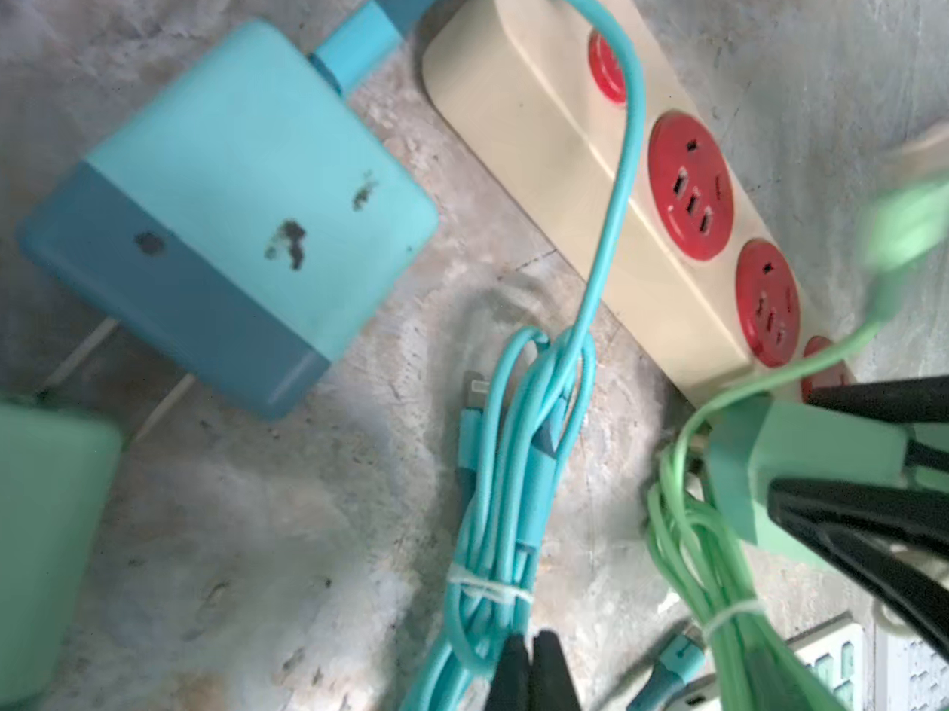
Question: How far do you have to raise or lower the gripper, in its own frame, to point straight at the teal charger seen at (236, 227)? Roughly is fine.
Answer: It's 7 cm up.

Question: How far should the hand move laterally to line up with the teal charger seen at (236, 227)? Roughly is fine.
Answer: About 4 cm to the left, I think.

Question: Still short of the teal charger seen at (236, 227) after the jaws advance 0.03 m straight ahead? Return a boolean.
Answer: false

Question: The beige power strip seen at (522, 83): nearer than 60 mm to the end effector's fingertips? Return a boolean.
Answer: false

